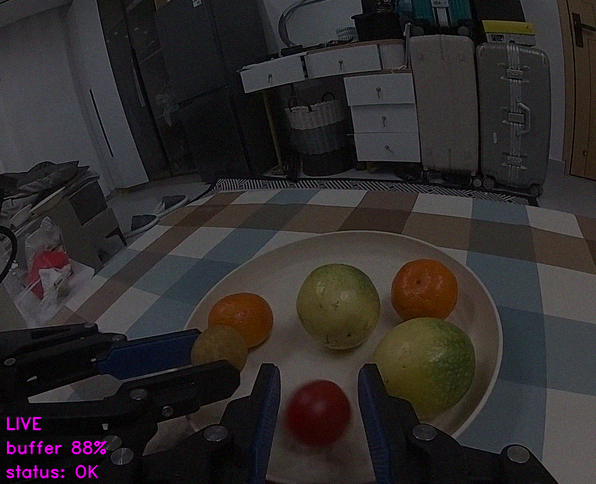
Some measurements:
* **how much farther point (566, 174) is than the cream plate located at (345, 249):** 130.4 cm
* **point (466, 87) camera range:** 133.1 cm
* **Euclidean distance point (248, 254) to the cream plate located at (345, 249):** 12.3 cm
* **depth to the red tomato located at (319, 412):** 12.7 cm
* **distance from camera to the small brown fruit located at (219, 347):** 14.7 cm
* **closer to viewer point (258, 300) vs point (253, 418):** Point (253, 418)
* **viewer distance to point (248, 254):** 36.0 cm
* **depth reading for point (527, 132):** 123.9 cm
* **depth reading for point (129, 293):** 35.4 cm
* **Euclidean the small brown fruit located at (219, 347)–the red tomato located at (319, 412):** 5.8 cm
